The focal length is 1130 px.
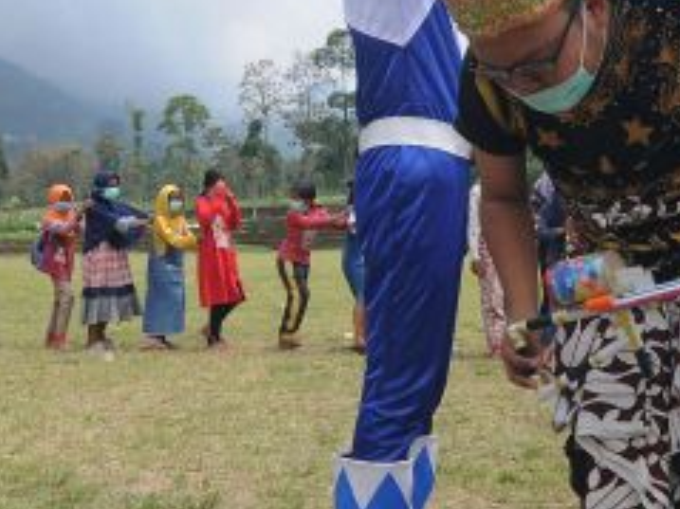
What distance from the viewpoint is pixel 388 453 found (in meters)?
3.25

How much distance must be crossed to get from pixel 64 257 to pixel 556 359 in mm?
10432

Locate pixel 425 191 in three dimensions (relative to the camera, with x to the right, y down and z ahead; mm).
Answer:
(245, -181, 3228)

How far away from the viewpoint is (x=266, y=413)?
24.8ft

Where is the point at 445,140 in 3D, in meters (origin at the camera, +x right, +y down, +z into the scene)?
(0.31, -0.33, 3.28)

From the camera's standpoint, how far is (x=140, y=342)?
502 inches

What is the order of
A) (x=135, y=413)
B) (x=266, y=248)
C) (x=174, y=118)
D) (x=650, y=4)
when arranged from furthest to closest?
(x=174, y=118) → (x=266, y=248) → (x=135, y=413) → (x=650, y=4)

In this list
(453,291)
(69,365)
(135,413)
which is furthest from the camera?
(69,365)

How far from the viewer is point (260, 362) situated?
1050 cm

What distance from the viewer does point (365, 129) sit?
336 centimetres

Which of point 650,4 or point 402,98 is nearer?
point 650,4

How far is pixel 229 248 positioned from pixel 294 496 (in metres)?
7.46

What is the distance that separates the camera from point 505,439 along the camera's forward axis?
249 inches

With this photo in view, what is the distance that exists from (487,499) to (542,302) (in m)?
2.36

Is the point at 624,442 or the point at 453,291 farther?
the point at 453,291

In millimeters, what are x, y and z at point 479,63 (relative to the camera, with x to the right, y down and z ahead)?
(306, -418, 2444)

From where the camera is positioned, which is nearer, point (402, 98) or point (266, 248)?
point (402, 98)

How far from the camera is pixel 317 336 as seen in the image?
515 inches

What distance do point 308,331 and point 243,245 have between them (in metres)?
32.3

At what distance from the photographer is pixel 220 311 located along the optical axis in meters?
12.3

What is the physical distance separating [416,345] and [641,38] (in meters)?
1.20

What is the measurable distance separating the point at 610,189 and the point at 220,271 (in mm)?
9857

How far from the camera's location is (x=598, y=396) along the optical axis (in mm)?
2693
